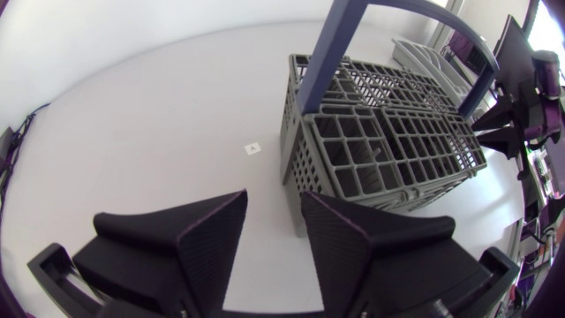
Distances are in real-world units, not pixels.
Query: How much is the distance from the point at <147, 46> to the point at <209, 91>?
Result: 278 mm or so.
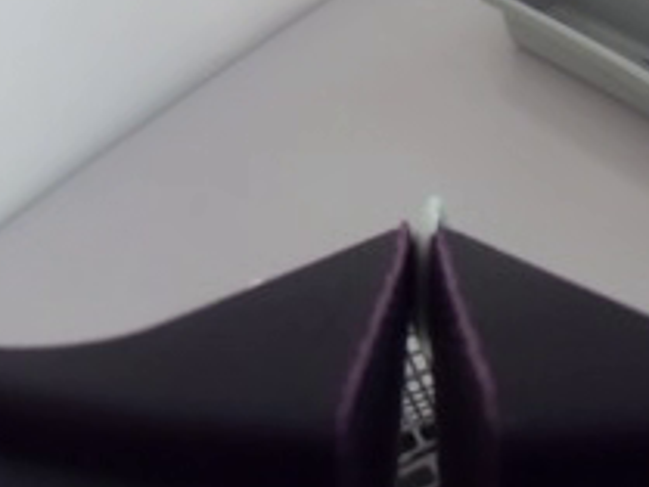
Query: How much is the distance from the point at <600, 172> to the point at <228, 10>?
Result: 411 mm or so.
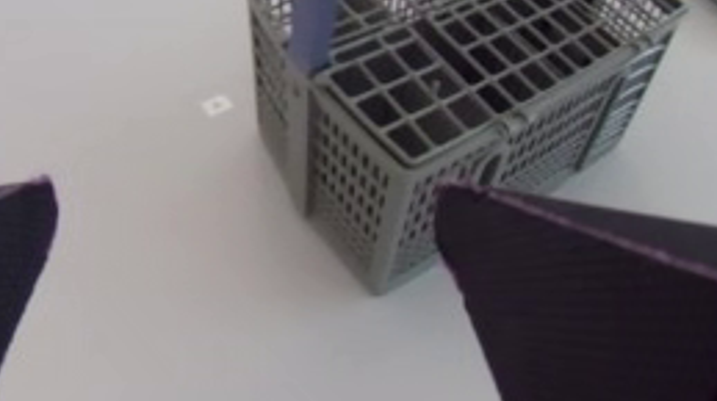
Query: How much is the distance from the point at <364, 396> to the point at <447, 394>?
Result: 42 mm or so.
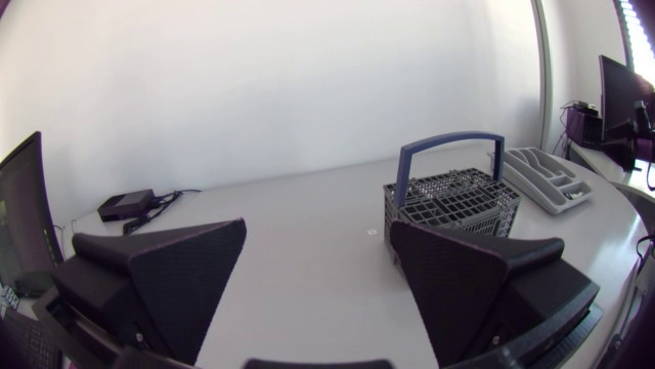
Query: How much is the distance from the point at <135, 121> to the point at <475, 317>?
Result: 964 mm or so.
